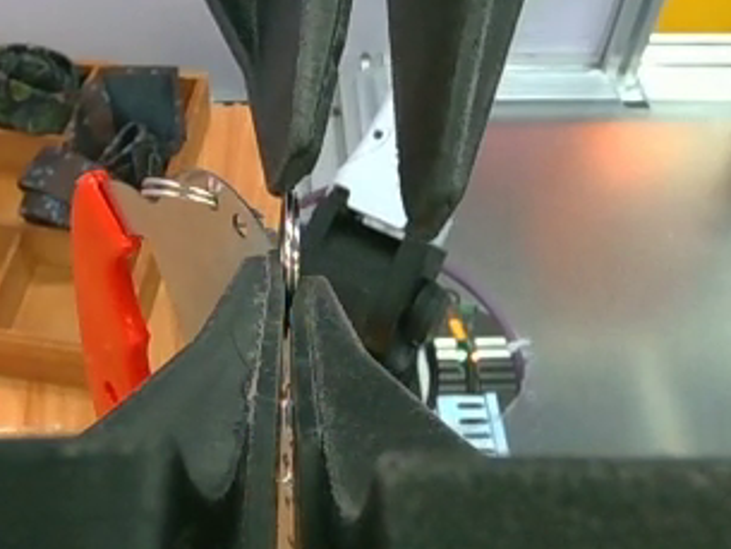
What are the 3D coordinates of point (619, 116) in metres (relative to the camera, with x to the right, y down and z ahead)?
(0.214, -0.135, 0.803)

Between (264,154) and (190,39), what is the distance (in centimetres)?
68.0

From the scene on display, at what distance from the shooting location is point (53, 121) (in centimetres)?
65.5

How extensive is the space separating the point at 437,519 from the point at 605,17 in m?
0.83

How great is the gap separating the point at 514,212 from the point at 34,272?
35.5 cm

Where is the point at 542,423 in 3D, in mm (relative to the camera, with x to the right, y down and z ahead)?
(111, 92, 616)

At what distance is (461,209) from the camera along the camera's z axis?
28.43 inches

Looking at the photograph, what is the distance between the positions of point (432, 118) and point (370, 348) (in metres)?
0.37

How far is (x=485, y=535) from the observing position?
0.03 meters

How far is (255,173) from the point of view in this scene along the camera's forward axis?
72.6 centimetres

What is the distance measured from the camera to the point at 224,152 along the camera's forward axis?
2.413ft

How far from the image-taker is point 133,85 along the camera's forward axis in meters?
0.65

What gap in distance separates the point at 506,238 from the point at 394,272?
231 mm

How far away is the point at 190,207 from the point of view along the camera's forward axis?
6.58 inches

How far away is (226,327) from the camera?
0.368 ft

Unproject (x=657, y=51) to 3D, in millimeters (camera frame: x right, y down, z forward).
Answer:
(265, -203, 856)

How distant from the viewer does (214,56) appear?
31.46 inches
